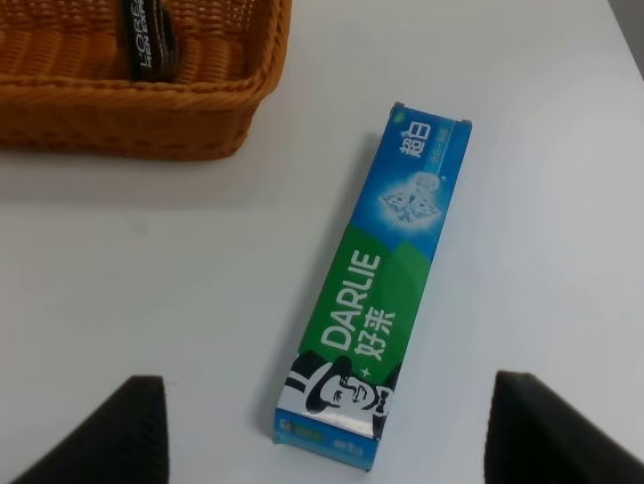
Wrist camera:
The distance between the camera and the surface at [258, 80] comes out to 42.8 centimetres.
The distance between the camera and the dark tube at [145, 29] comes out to 43.6 centimetres.
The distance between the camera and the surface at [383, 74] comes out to 56.5 centimetres.
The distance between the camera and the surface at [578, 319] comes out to 43.2 centimetres.
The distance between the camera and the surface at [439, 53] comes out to 58.3 centimetres.
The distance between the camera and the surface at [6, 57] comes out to 55.2 centimetres.
